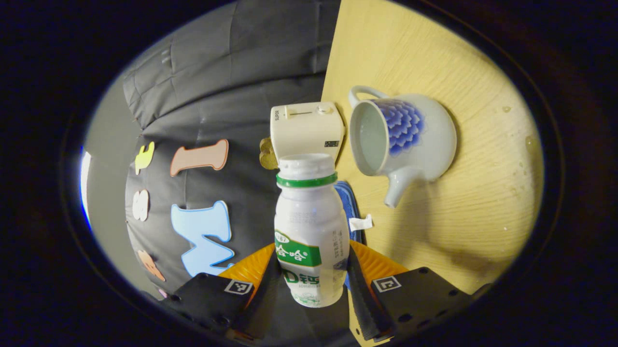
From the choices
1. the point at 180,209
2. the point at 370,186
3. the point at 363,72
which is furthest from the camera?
the point at 180,209

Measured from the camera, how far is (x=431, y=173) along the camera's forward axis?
0.289 ft

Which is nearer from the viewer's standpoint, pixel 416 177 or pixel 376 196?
pixel 416 177

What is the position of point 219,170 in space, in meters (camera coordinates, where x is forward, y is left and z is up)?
(0.524, 0.344, 0.023)

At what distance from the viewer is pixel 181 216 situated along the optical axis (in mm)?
454

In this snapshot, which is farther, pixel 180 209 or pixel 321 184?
pixel 180 209

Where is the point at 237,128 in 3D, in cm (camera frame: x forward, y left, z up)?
(58.6, 30.7, 23.4)

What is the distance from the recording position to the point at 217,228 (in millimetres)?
453

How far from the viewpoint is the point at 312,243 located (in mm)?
86

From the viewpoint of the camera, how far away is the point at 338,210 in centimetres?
9.6

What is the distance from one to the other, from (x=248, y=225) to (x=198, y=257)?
300 mm

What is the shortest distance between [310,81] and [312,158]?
495 millimetres

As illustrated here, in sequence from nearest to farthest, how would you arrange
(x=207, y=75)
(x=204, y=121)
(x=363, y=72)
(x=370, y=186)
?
(x=363, y=72) < (x=370, y=186) < (x=207, y=75) < (x=204, y=121)

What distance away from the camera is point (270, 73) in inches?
15.43

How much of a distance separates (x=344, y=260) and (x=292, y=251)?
0.141ft

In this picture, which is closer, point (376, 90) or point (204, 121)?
point (376, 90)

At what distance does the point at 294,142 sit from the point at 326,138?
0.07 metres

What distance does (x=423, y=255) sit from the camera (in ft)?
0.39

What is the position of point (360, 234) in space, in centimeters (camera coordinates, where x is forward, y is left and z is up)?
(29.8, -11.2, -14.3)

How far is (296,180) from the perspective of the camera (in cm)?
8.7

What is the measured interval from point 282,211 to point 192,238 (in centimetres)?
61.0

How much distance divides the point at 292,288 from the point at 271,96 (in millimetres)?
574

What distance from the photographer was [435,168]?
0.09 metres
